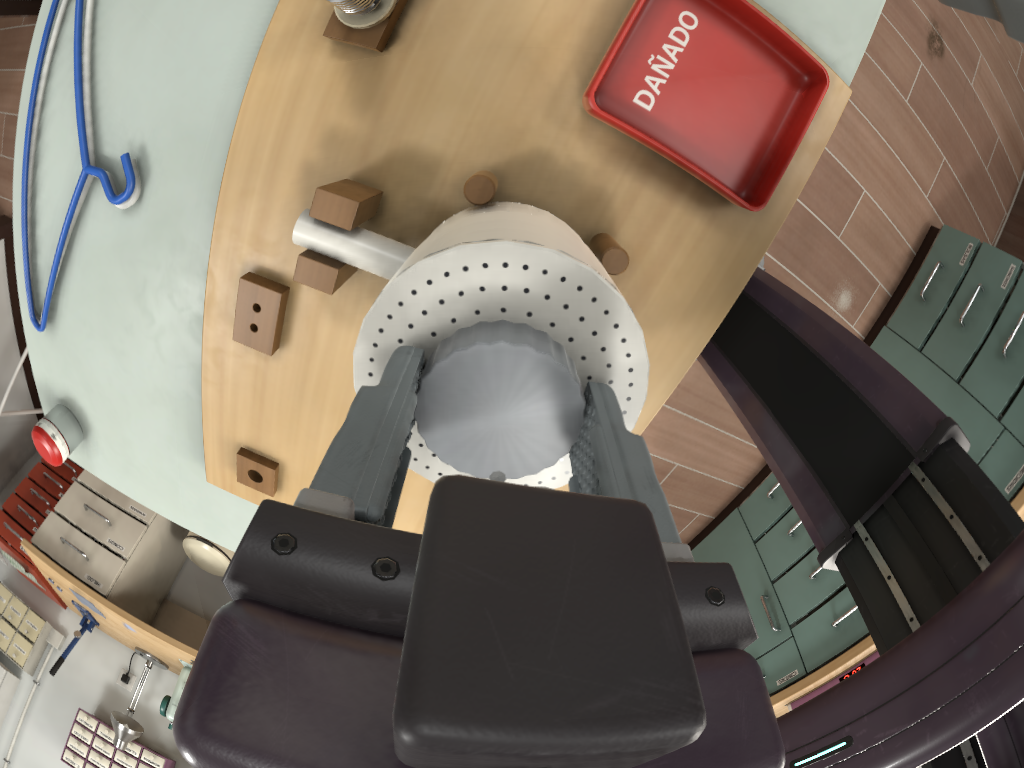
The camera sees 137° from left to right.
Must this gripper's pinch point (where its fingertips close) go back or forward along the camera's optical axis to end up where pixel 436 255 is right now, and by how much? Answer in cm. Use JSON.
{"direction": "back", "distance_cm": 2.6}

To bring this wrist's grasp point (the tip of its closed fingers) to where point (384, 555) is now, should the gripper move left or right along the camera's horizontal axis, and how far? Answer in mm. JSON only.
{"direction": "left", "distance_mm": 17}

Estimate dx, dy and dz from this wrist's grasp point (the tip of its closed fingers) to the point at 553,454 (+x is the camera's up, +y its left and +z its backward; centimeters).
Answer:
(-2.1, -2.0, 0.3)

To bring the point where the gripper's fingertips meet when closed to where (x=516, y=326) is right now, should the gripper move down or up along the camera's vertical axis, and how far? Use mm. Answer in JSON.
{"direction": "up", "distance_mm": 24}

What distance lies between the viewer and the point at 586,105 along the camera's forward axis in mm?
189

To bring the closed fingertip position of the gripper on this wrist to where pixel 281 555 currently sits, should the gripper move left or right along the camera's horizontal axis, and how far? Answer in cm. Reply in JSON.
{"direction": "left", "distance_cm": 3.3}

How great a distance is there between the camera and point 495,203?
0.697 ft

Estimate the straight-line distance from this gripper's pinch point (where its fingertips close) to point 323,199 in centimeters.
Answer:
13.5

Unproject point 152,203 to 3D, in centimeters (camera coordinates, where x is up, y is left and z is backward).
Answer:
(14.0, 27.9, -23.0)

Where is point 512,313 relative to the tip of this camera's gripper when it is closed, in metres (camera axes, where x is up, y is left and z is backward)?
(0.028, -0.005, 0.015)

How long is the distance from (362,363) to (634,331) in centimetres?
9.9

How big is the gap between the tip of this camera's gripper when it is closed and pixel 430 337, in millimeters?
34

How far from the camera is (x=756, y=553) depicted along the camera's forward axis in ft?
4.402

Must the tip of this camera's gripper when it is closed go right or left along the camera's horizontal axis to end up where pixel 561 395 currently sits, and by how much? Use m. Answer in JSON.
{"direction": "right", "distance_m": 0.021}

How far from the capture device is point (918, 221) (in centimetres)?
96.9

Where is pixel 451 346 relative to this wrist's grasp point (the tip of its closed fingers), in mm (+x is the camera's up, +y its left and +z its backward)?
(17, 15, 21)

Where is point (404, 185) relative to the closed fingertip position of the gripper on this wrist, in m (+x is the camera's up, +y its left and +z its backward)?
(0.119, 0.058, -0.067)

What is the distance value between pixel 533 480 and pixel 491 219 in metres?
0.112

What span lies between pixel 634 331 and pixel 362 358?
0.099m

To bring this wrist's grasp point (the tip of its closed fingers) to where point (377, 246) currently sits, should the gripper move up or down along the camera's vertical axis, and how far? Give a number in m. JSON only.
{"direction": "up", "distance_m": 0.076}
